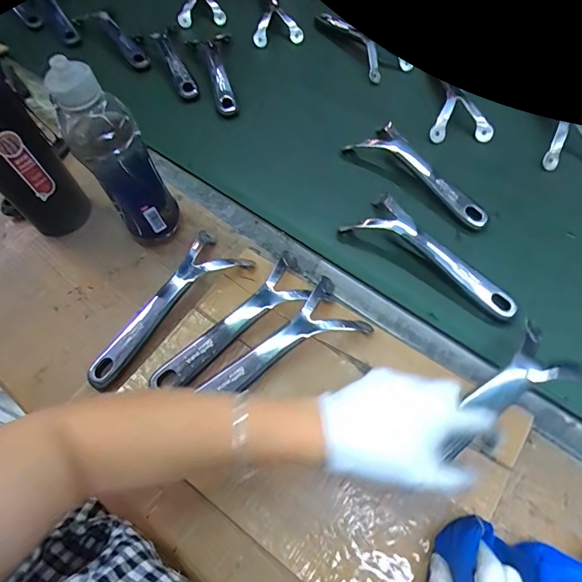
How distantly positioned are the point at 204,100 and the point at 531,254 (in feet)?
1.802

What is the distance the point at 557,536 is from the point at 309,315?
0.296 m

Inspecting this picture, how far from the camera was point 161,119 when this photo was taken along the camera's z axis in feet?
1.976

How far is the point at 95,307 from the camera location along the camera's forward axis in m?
0.495

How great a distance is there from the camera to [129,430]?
298mm

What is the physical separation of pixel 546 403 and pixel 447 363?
9.9 centimetres

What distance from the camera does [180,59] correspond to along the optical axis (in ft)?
2.351

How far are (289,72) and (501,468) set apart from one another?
65.9 centimetres

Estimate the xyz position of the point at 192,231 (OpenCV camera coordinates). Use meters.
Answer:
(-0.131, -0.080, 0.535)

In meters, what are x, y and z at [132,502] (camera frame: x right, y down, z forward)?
(-0.148, 0.198, 0.373)

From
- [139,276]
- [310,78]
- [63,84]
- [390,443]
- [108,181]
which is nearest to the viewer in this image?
[390,443]

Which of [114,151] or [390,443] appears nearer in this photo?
[390,443]

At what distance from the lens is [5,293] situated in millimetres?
520

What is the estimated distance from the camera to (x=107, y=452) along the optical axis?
0.934ft

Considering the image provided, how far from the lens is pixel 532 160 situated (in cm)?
56.4

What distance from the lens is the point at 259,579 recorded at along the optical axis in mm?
349

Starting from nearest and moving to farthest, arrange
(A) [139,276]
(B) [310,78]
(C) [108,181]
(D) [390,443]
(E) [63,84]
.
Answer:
(D) [390,443], (E) [63,84], (C) [108,181], (A) [139,276], (B) [310,78]

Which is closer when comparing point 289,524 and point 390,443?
point 390,443

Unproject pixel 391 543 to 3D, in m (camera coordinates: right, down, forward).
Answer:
(0.088, 0.222, 0.352)

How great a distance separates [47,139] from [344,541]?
551 mm

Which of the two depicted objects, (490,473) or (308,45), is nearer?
(490,473)

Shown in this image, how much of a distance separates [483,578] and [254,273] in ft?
1.174

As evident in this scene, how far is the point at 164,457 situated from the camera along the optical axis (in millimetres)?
310
